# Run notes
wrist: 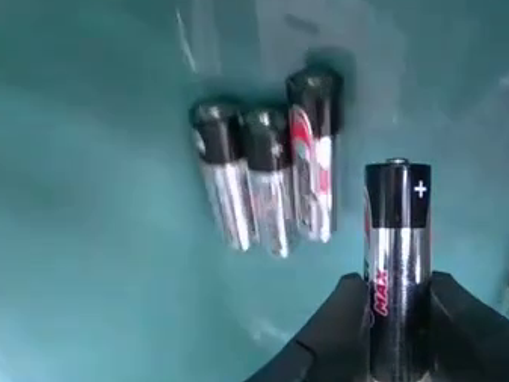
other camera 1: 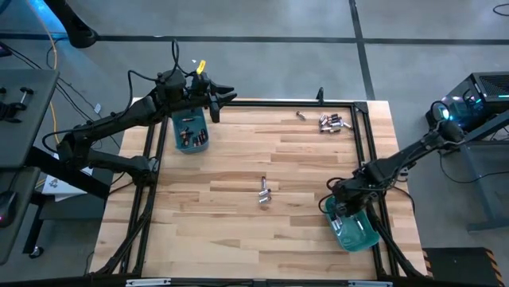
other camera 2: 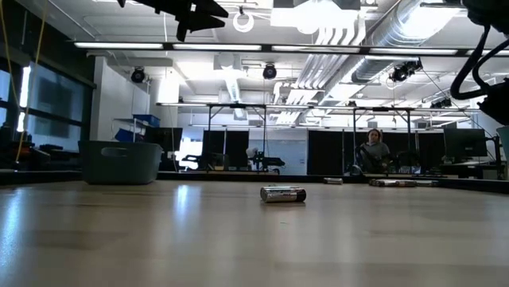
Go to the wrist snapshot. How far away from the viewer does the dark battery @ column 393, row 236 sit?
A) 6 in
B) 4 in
B
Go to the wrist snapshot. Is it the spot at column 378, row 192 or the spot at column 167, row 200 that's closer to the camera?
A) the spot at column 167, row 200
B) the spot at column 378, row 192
B
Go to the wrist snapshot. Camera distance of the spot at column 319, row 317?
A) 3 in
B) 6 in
A
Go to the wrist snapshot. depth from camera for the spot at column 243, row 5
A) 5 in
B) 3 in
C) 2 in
A
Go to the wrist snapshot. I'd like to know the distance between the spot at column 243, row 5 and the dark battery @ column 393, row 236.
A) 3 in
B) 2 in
A
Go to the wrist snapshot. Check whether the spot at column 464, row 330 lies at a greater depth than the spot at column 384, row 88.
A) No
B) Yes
A
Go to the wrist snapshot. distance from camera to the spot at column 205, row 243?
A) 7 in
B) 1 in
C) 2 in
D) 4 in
A
